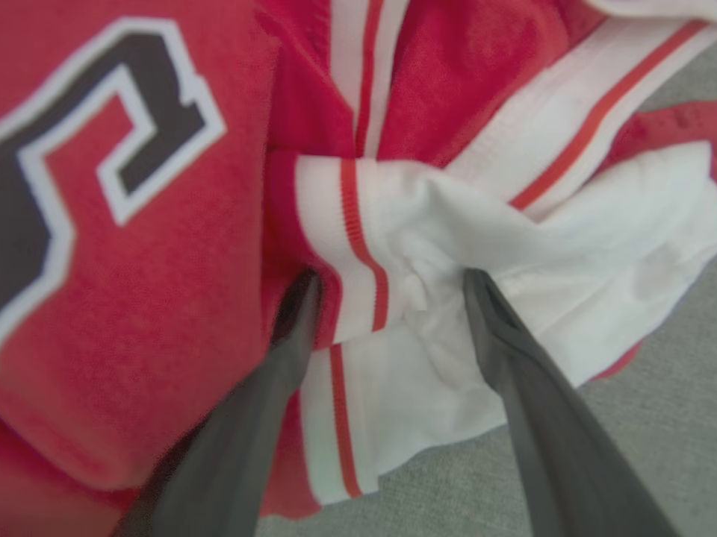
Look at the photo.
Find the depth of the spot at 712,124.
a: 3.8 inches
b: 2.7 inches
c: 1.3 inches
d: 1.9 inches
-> a
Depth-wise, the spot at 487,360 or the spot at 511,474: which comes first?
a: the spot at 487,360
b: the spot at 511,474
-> a
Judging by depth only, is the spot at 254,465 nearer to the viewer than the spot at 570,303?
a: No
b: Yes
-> b
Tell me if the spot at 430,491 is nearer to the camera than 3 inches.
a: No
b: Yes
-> a
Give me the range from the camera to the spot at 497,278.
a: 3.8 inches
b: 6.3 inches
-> a
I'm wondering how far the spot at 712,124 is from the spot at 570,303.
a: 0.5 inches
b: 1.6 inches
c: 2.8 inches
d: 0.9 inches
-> c
